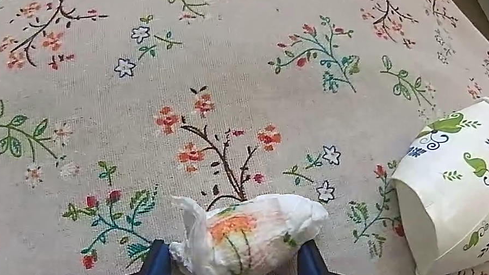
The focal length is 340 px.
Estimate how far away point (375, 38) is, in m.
0.176
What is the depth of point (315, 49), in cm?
16.1
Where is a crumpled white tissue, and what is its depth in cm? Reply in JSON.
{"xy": [247, 236], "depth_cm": 10.6}
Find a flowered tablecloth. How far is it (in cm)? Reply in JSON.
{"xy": [127, 30], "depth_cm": 14.2}
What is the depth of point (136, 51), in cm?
14.1
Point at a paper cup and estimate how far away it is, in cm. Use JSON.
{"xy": [470, 193], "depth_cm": 11.8}
